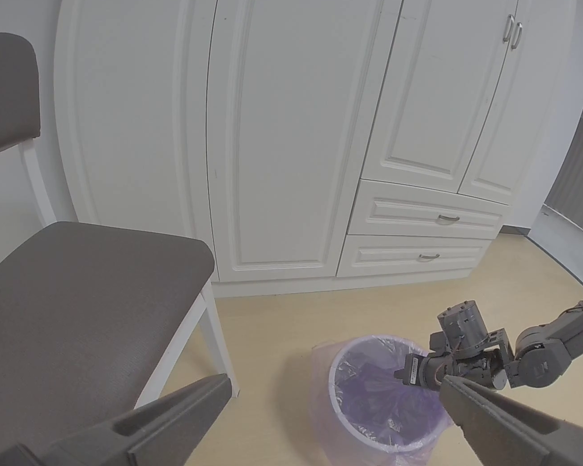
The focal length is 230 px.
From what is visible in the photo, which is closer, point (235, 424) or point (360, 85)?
point (235, 424)

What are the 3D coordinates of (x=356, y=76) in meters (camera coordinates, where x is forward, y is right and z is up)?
(0.489, 0.137, 0.377)

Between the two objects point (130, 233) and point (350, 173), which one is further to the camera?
point (350, 173)

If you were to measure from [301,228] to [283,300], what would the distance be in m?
0.28

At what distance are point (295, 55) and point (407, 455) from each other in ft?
2.55

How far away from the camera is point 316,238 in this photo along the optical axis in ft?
2.36

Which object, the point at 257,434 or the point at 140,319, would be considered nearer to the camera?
the point at 140,319

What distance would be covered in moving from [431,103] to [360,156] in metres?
0.26

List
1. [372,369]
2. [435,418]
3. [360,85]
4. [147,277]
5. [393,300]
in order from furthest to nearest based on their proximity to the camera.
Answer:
[393,300]
[360,85]
[372,369]
[435,418]
[147,277]

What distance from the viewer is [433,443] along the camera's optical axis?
230 mm

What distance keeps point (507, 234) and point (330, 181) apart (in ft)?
7.34

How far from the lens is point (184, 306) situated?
22.5cm

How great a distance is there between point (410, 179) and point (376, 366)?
0.55m

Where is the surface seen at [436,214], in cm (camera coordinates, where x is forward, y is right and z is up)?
(73.0, 50.9, 8.0)

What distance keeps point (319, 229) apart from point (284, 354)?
387 millimetres

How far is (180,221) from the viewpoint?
0.62 m

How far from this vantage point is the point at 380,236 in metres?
0.75

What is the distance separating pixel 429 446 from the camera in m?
0.23

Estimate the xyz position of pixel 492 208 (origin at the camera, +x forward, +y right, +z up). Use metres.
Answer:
(0.759, 0.838, 0.137)

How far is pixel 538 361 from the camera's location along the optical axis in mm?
136

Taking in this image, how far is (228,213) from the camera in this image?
63.1 cm

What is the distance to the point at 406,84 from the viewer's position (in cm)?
50.5

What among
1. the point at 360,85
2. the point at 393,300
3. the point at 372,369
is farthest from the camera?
the point at 393,300
